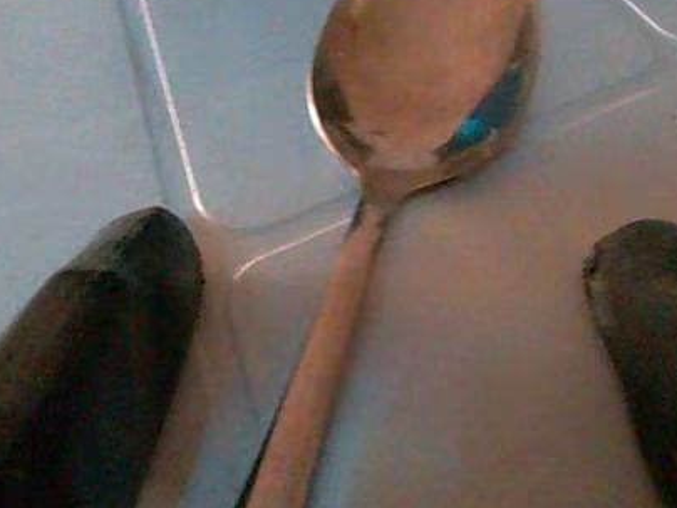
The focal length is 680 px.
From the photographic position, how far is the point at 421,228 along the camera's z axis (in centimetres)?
11.0

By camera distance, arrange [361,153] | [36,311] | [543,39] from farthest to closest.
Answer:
[543,39] → [361,153] → [36,311]

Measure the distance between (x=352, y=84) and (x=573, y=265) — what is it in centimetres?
4.7

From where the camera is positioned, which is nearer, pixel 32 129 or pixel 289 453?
pixel 289 453

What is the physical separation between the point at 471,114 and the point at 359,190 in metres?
0.023

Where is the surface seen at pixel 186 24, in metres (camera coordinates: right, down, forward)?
(-0.034, -0.051, 0.149)

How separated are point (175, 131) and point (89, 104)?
2.1 centimetres

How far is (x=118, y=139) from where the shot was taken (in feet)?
0.422

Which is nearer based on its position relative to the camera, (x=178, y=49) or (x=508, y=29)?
(x=508, y=29)

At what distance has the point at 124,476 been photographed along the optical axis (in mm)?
77

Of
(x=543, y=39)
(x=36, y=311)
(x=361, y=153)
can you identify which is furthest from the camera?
(x=543, y=39)

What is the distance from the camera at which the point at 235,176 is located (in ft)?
0.397

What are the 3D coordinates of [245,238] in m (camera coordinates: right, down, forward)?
(-0.015, -0.003, 0.113)

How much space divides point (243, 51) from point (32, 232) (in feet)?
0.188

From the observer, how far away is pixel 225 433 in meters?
0.089

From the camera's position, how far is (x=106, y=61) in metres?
0.144

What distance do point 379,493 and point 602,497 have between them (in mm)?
28

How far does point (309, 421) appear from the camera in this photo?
3.48 inches

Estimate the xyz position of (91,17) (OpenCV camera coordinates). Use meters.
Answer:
(-0.057, -0.055, 0.154)

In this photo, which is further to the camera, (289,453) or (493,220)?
(493,220)

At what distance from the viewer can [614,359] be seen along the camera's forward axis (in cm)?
9.4

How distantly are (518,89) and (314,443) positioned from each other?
69 mm

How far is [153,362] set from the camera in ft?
0.277
